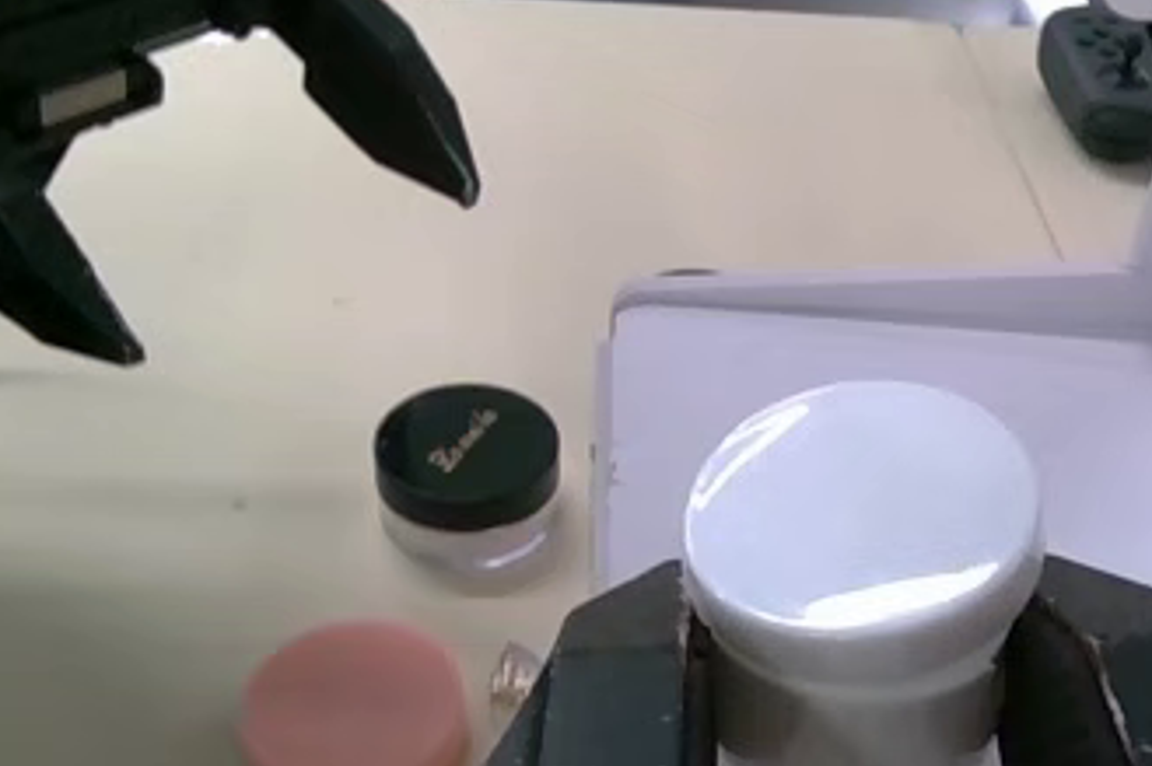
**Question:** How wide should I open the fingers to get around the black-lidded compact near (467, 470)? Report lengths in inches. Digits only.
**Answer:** 1.9

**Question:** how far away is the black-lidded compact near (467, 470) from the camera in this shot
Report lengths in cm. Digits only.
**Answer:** 37.9

